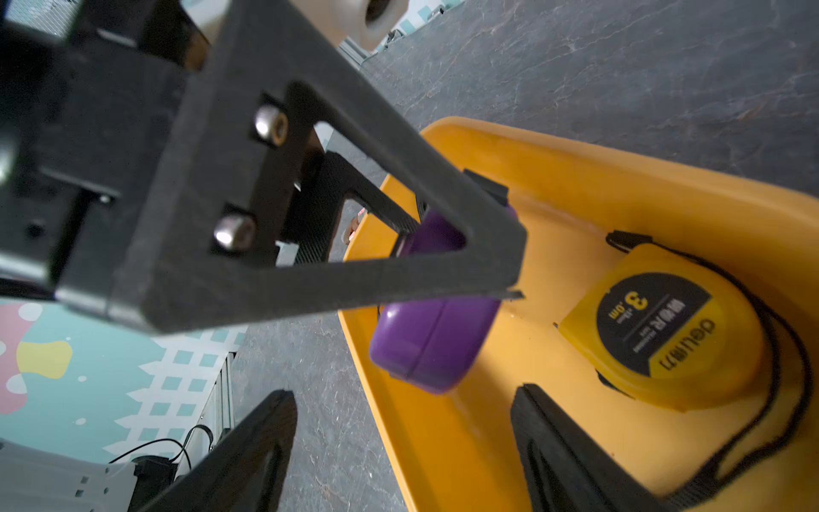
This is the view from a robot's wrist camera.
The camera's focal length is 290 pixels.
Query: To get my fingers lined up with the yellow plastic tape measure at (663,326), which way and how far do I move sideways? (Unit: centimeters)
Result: 10.5 cm to the right.
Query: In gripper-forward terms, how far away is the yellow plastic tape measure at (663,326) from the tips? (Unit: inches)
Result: 1.1 in.
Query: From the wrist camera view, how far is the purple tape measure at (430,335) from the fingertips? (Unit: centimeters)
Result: 3.0 cm.
